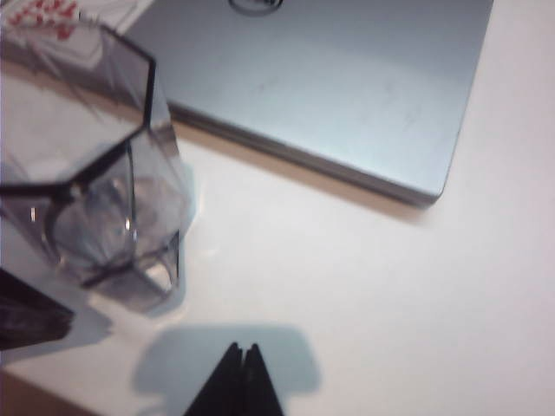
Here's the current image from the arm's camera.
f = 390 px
gripper to the laptop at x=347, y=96 move?? left right up down fwd back
In centimeters, please. -> right 4.5, up 1.2, forward 18.4
